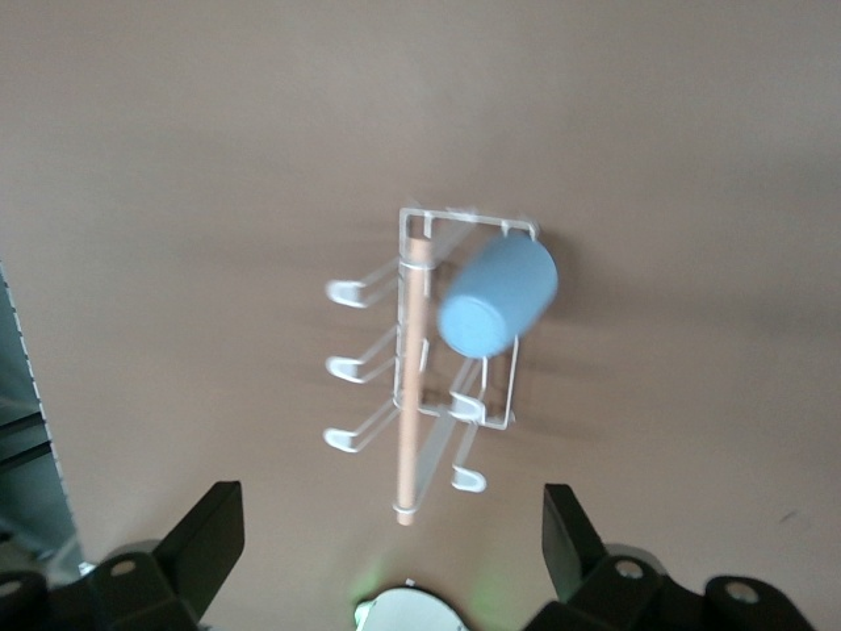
(1) Give me the in-plane correction for aiming the gripper at the pale cylinder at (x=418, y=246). (in centimeters) No need to be exact.
Solution: Right by 1cm; up by 10cm.
(2) Gripper needs to go left or right to reach the light-blue cup?
Solution: Right.
(3) Camera frame question: should the TCP go up or down to point at the light-blue cup?
Solution: Up.
